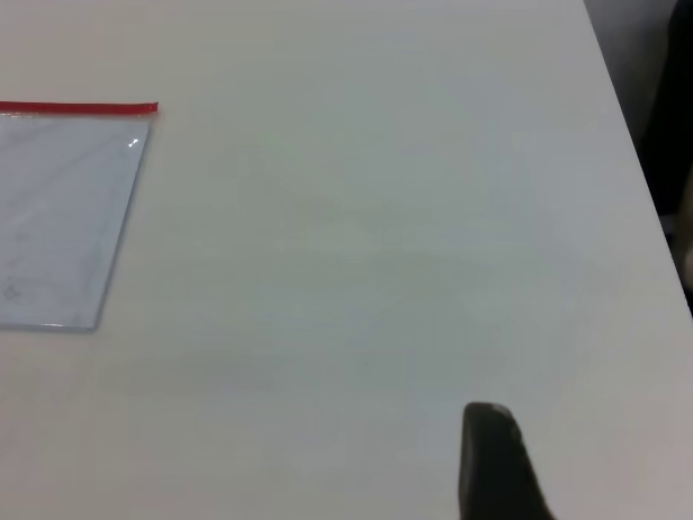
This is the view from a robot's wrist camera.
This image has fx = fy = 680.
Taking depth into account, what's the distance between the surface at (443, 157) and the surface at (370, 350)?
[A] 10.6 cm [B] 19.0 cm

B

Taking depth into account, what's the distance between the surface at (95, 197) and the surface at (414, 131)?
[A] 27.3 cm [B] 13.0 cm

A

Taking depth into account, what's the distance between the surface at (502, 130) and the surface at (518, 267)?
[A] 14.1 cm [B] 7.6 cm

A

